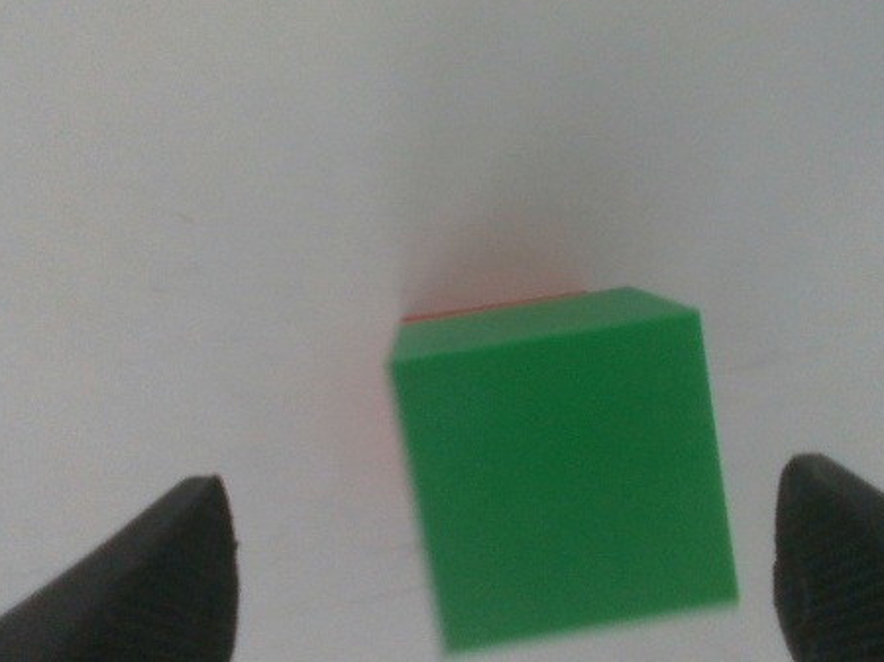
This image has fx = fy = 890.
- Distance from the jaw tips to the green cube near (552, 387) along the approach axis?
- 1.4 cm
